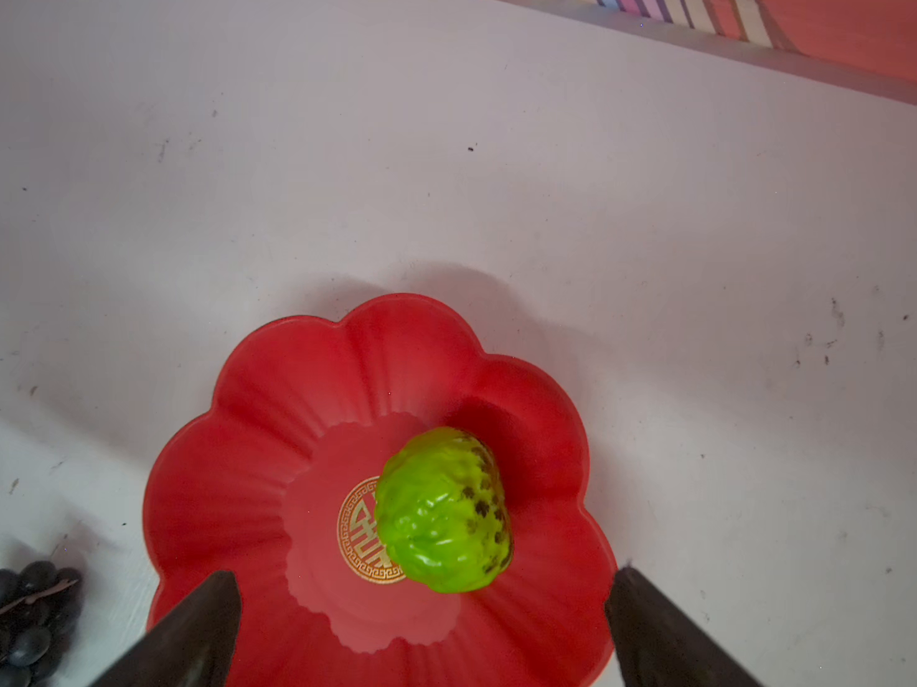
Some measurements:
1. Select the object farther from the gripper's fingertips: the lime-green lumpy fruit at <441, 500> or the gold emblem. Return JSON.
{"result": "gold emblem"}
2. moving the gripper right: does that increase its distance from the glossy red flower-shaped bowl at <358, 649>? Return JSON.
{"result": true}
3. Picture-wise, is the glossy red flower-shaped bowl at <358, 649> up or down from the lime-green lumpy fruit at <441, 500>? Return JSON.
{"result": "down"}
